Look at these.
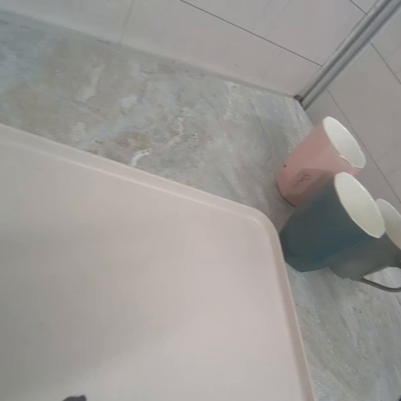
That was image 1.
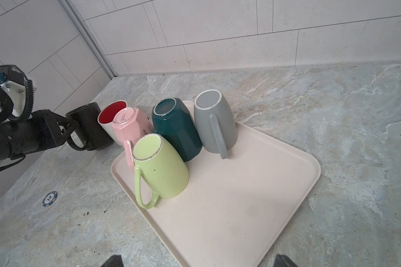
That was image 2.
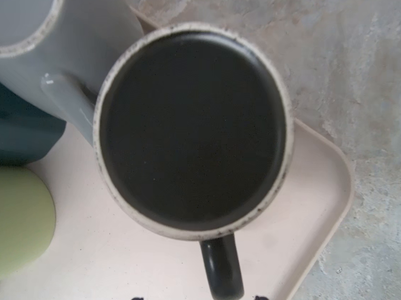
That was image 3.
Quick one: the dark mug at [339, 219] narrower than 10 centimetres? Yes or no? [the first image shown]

Yes.

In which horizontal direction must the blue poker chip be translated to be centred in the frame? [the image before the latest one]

Right.

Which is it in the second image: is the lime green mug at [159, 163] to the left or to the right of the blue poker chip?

Right.

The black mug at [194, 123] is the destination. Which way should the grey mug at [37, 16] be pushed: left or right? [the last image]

Right.

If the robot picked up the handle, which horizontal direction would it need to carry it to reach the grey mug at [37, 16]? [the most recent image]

Left.

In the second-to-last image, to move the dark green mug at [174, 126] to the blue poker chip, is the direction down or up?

Down.

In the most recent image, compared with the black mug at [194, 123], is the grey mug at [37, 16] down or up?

Up.

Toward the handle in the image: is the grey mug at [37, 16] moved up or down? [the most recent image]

Down.

